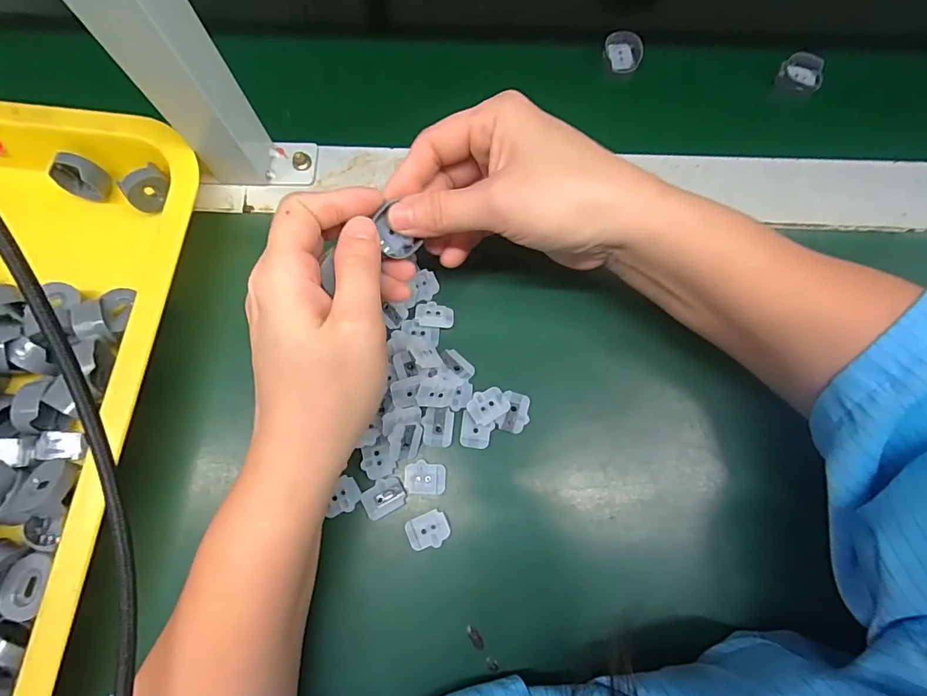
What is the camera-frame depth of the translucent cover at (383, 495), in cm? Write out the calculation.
Opposite edges: (364, 508), (403, 486)
Actual size parallel to the image plane ≈ 2.3 cm
Apparent size = sqrt((403 - 364)^2 + (508 - 486)^2) = 45 px
Focal length ≈ 460 px
Depth = focal length * actual size / apparent size = 460 * 2.3 / 45 = 23.5 cm
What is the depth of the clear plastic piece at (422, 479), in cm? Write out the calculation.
Opposite edges: (403, 477), (446, 477)
Actual size parallel to the image plane ≈ 2.2 cm
Apparent size = 446 - 403 = 43 px
Depth = focal length * actual size / apparent size = 460 * 2.2 / 43 = 23.5 cm
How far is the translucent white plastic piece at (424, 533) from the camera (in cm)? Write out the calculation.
Opposite edges: (408, 539), (449, 523)
Actual size parallel to the image plane ≈ 2.3 cm
Apparent size = sqrt((449 - 408)^2 + (539 - 523)^2) = 44 px
Depth = focal length * actual size / apparent size = 460 * 2.3 / 44 = 24.0 cm
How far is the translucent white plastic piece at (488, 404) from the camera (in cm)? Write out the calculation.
Opposite edges: (471, 418), (503, 393)
Actual size parallel to the image plane ≈ 2.2 cm
Apparent size = sqrt((503 - 471)^2 + (418 - 393)^2) = 41 px
Depth = focal length * actual size / apparent size = 460 * 2.2 / 41 = 24.7 cm
